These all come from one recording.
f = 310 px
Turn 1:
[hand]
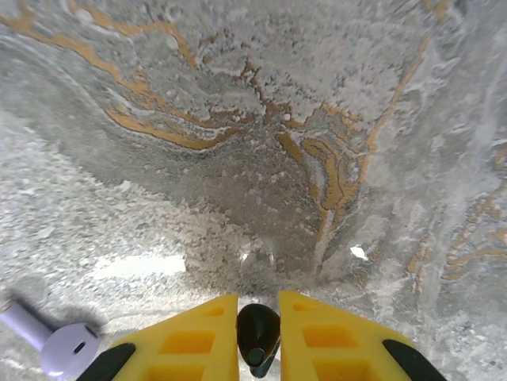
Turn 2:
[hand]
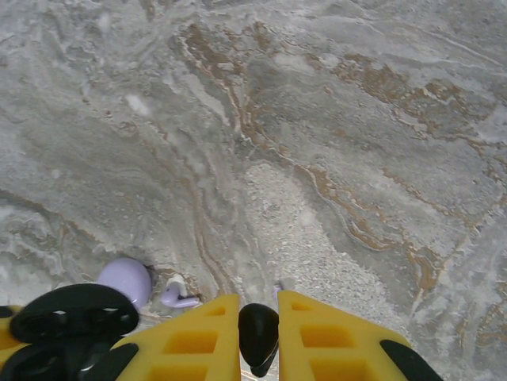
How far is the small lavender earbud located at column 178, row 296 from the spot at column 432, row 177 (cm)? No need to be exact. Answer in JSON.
{"answer_cm": 23}
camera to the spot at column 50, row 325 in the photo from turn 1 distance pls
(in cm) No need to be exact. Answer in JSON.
{"answer_cm": 10}
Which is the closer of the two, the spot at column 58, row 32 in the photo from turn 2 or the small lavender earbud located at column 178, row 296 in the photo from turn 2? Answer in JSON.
{"answer": "small lavender earbud located at column 178, row 296 in the photo from turn 2"}
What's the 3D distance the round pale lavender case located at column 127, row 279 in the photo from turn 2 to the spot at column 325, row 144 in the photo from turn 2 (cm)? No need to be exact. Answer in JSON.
{"answer_cm": 20}
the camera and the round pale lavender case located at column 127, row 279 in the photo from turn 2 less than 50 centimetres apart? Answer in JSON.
{"answer": true}
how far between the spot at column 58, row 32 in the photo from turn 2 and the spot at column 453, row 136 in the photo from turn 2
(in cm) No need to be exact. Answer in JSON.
{"answer_cm": 42}
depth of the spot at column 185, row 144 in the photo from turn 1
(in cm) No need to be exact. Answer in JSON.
{"answer_cm": 8}
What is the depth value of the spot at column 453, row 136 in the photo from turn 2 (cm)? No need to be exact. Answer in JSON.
{"answer_cm": 23}
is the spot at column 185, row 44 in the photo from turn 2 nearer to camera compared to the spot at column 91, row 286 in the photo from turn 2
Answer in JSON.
{"answer": false}
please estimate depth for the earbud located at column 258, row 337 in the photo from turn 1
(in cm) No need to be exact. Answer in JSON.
{"answer_cm": 9}
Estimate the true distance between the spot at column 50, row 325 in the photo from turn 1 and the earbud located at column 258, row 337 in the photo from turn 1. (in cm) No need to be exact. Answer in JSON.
{"answer_cm": 7}
